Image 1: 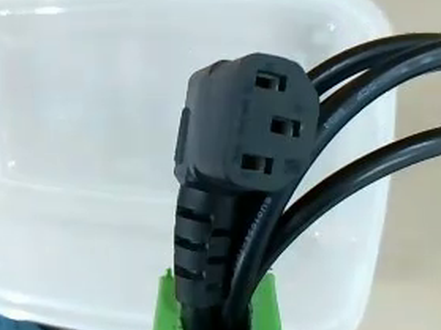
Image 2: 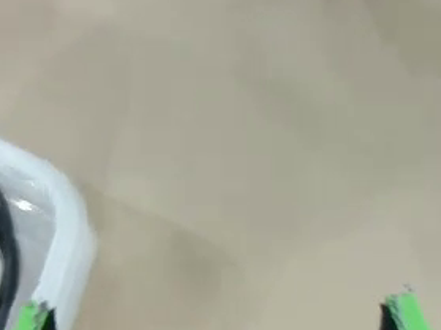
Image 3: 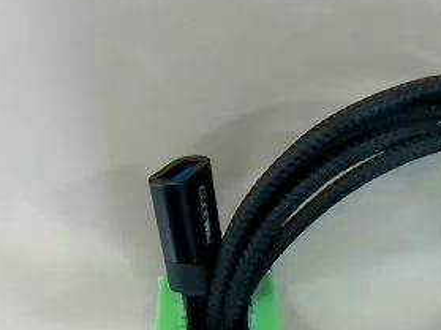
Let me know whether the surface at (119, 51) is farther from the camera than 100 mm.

yes

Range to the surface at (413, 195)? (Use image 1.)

Around 400 mm.

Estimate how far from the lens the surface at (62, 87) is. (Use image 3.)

Somewhere near 151 mm.

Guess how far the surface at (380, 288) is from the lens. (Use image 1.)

430 mm or so.

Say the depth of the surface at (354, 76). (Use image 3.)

It's about 151 mm away.

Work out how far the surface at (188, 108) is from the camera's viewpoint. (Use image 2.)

Close to 415 mm.

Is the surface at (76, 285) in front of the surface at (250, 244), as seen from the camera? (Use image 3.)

no

